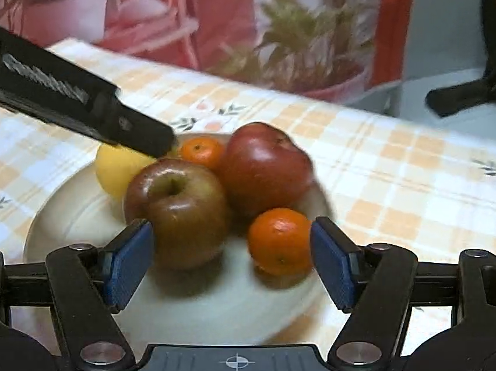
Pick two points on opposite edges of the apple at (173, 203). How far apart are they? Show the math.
Physical size ≈ 6.4 cm
Endpoints: (147, 166), (213, 258)
Size in pixels = √((213 - 147)² + (258 - 166)²) = 113 px
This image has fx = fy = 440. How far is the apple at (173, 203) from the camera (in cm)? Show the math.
Distance = focal length · physical size / size in pixels = 440 · 6.4 / 113 = 24.9 cm
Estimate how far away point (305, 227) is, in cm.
23.5
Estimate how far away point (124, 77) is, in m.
0.502
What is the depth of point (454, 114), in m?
1.203
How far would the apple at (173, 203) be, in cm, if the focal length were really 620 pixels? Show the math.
Distance = focal length · physical size / size in pixels = 620 · 6.4 / 113 = 35.1 cm
